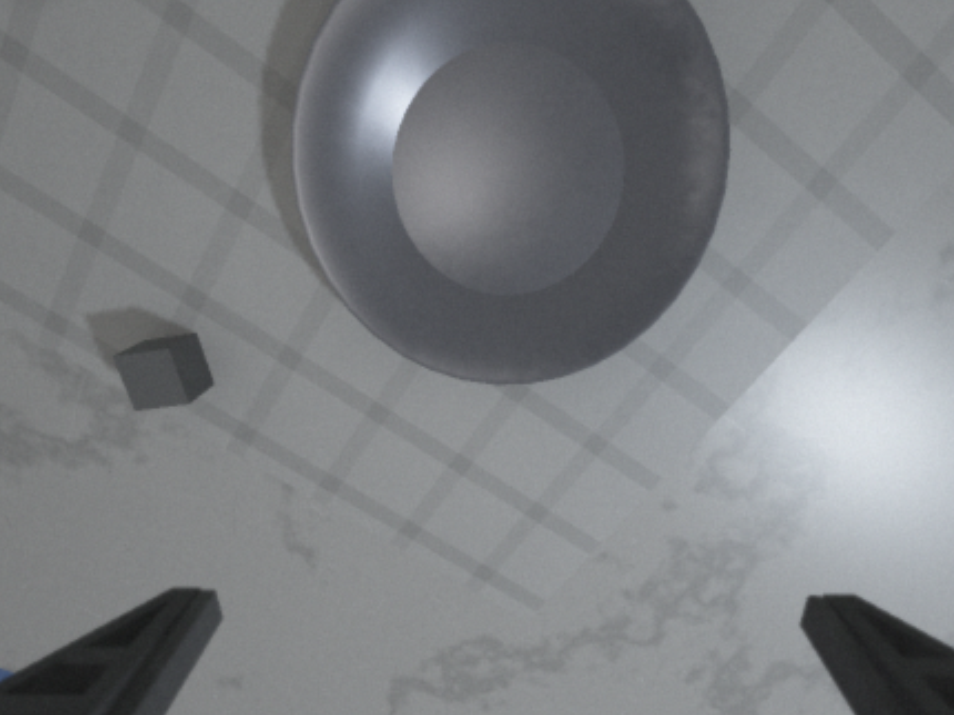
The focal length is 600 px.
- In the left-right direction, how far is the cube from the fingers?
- left: 5.9in
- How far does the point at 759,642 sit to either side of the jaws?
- right: 5.9in
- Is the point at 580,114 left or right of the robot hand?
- right
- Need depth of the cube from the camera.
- 10.3in
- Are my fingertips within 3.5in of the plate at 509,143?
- no
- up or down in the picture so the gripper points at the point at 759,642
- down
